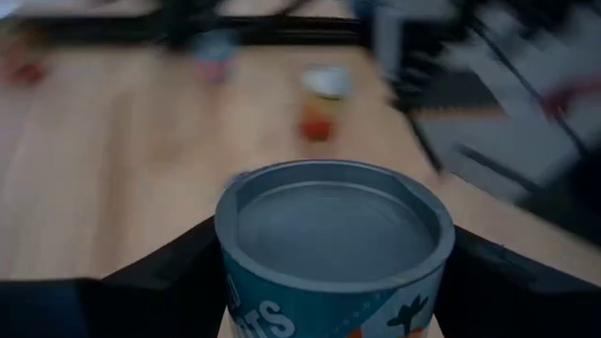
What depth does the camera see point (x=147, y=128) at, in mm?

about 454 mm

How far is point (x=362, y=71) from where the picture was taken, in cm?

about 61 cm

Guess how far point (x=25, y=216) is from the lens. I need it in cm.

about 36 cm

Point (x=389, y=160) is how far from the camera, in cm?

about 49 cm

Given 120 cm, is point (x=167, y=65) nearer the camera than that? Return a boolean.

true

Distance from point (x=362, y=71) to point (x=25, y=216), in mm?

about 566 mm

